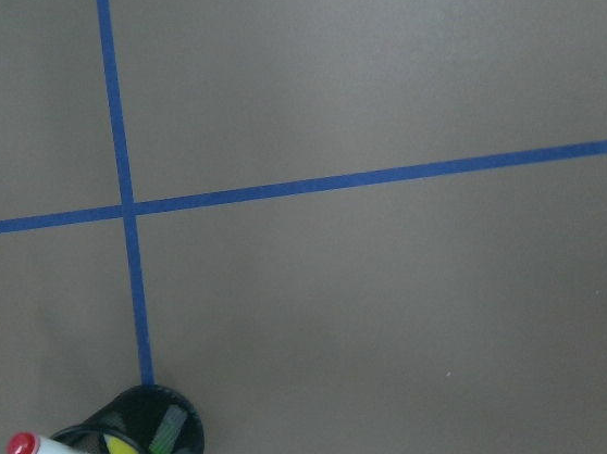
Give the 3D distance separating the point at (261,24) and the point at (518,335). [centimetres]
30.0 centimetres

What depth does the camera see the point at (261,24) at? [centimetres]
37.9 centimetres

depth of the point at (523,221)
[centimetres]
37.2 centimetres

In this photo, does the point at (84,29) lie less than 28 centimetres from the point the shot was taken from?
nope

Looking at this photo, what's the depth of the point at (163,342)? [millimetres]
379 millimetres

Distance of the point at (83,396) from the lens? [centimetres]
38.1 centimetres

